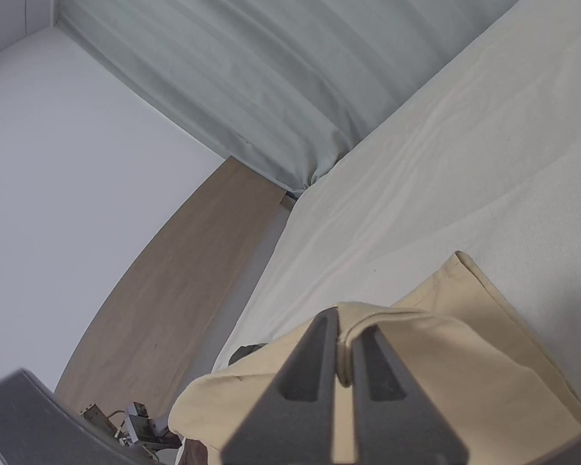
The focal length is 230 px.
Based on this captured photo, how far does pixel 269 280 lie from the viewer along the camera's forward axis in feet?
2.848

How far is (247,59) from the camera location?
33.47 inches

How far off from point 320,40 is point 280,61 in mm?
202

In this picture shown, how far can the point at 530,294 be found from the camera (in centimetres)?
12.7

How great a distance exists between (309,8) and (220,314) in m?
1.250

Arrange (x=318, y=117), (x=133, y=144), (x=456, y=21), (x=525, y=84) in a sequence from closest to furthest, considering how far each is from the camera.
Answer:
(x=525, y=84) → (x=456, y=21) → (x=318, y=117) → (x=133, y=144)

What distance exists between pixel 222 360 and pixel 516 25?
1354 mm

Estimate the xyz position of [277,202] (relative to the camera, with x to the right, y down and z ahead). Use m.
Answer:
(-0.074, -0.163, 1.312)

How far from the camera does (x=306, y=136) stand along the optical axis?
3.466 ft

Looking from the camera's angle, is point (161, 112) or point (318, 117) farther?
point (161, 112)

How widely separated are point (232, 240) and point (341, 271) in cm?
77.4

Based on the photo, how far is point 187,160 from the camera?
1267mm

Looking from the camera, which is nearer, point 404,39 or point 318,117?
point 404,39

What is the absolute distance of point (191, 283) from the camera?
0.979m

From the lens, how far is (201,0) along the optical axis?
2.242ft

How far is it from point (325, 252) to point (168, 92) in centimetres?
126.4

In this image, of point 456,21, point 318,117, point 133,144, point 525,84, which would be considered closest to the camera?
point 525,84

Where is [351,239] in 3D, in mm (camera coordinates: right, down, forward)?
(129, 17, 489)

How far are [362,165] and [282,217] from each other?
694 mm

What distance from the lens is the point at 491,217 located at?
0.196 m

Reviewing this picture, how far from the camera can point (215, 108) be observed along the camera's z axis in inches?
43.99

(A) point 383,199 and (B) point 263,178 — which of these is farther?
(B) point 263,178

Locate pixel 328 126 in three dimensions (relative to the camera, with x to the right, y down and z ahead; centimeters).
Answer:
(15.6, -46.1, 94.1)
